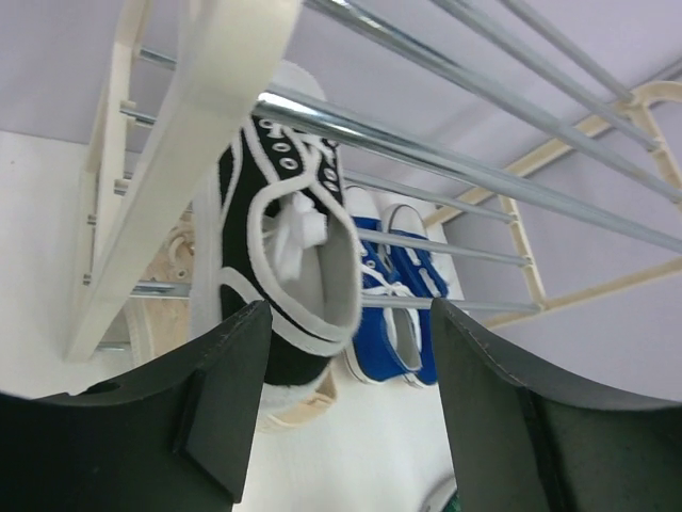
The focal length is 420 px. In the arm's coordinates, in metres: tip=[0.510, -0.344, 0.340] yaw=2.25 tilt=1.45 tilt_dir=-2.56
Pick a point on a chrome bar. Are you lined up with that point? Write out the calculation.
Chrome bar: pixel (472, 16)
Going straight down, the gripper lands at: (285, 345)
Error right in the image ~ 0.094 m
Error up in the image ~ 0.253 m
Image right, in the arm's axes = (cos(yaw), sin(yaw)) = (cos(2.25), sin(2.25)) = (-0.628, 0.778)
Image up, in the arm's axes = (-sin(yaw), cos(yaw)) = (-0.778, -0.628)
Move = error right * image right + error up * image up = 0.094 * (-0.628, 0.778) + 0.253 * (-0.778, -0.628) = (-0.256, -0.086) m
New position = tip + move = (0.510, -0.344) + (-0.256, -0.086) = (0.254, -0.430) m
Distance to move = sqrt((-0.256)**2 + (-0.086)**2) = 0.270 m
Lined up (within 0.02 m)? 0.270 >= 0.02, so no
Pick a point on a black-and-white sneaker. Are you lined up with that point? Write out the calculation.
Black-and-white sneaker: pixel (275, 239)
Going straight down, the gripper lands at: (285, 345)
Error right in the image ~ -0.012 m
Error up in the image ~ 0.048 m
Image right, in the arm's axes = (cos(yaw), sin(yaw)) = (cos(2.25), sin(2.25)) = (-0.628, 0.778)
Image up, in the arm's axes = (-sin(yaw), cos(yaw)) = (-0.778, -0.628)
Move = error right * image right + error up * image up = -0.012 * (-0.628, 0.778) + 0.048 * (-0.778, -0.628) = (-0.030, -0.039) m
New position = tip + move = (0.510, -0.344) + (-0.030, -0.039) = (0.480, -0.383) m
Distance to move = sqrt((-0.030)**2 + (-0.039)**2) = 0.049 m
Lined up (within 0.02 m)? 0.049 >= 0.02, so no
